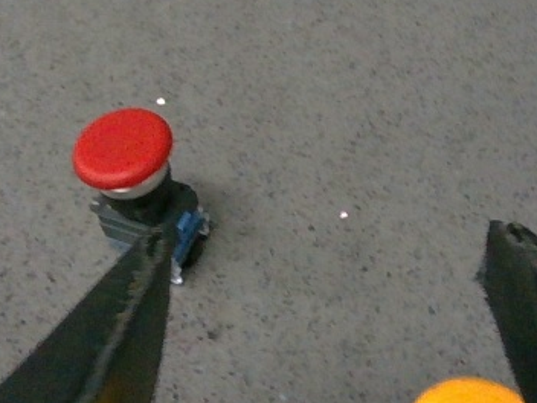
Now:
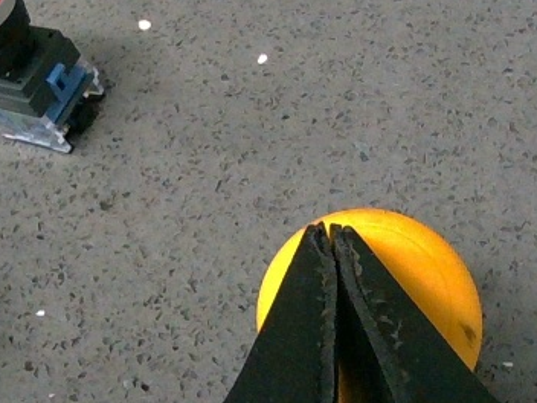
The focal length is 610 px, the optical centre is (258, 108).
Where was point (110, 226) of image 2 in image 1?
[217, 354]
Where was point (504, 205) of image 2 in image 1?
out of view
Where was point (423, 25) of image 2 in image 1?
[478, 197]
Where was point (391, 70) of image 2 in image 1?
[452, 235]
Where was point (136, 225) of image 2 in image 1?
[239, 355]
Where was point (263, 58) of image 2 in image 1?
[344, 214]
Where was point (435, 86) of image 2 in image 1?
hidden
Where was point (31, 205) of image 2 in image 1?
hidden
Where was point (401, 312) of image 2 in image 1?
on the gripper
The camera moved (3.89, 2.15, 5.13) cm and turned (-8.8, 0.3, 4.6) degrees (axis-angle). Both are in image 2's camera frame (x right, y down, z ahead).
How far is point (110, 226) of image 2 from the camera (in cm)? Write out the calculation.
Match in image 1: (217, 354)
Lens distortion: small
With the camera's turn undone = (217, 354) rotated by (8.8, -0.3, -4.6) degrees = (231, 253)
Parallax in x = 231 - 110 = 121 px
Pixels from centre = 231 - 258 = -27 px
Depth = (focal length * move right - pixels from centre * move ahead) / parallax = (610 * 3.89 - (-27) * 5.13) / 121 = (2372.9 - (-138.51)) / 121 = 2511.41 / 121 = 20.8 cm
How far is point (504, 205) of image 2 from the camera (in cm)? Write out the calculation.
Match in image 1: out of view, so can't triangulate
Estimated depth: about 18.8 cm
